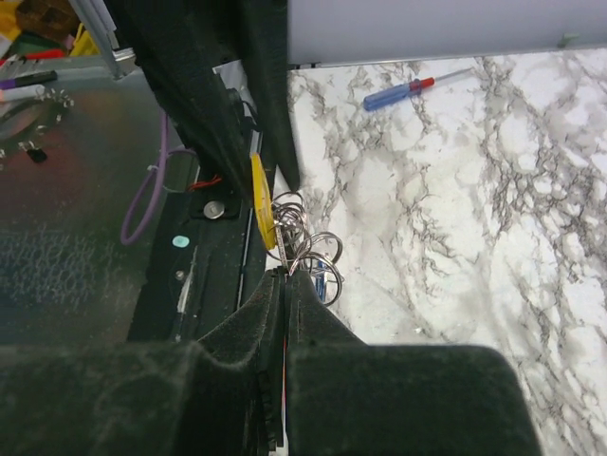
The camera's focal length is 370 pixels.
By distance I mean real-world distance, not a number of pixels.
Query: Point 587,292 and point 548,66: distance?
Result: 41.0 centimetres.
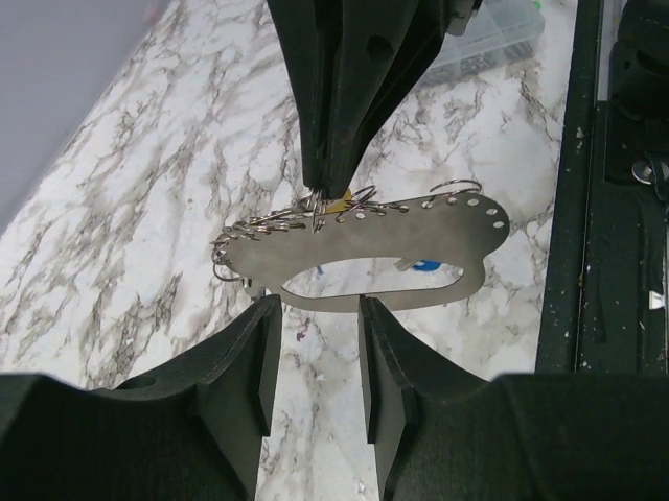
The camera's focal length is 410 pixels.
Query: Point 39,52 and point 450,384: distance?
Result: 78.0 centimetres.
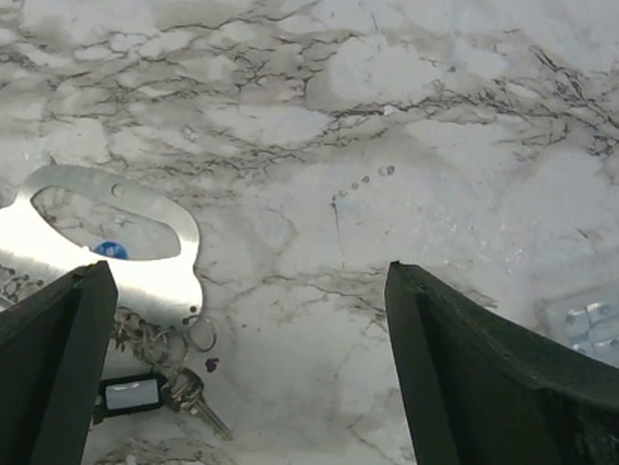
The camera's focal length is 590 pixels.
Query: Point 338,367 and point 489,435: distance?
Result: 27.2 centimetres.
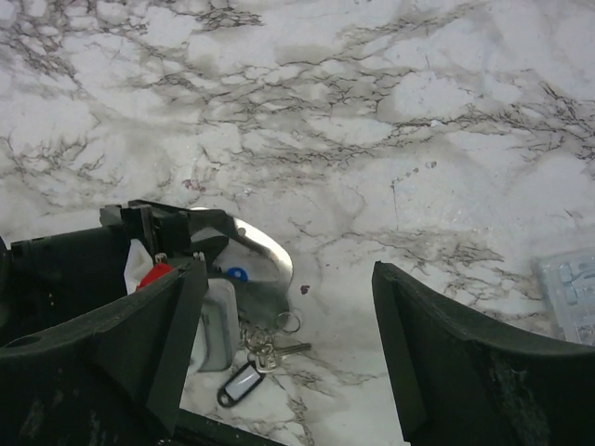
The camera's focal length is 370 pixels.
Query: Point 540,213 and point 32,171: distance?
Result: 49.5 centimetres.
